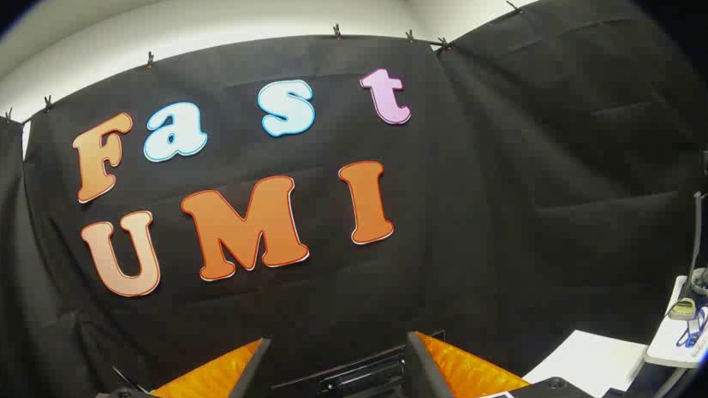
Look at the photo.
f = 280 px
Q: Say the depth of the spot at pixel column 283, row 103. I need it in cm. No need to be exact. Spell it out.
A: ninety-four centimetres
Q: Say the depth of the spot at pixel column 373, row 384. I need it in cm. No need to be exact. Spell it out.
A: forty-two centimetres
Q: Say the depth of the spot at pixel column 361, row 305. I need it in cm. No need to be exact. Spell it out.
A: ninety-five centimetres
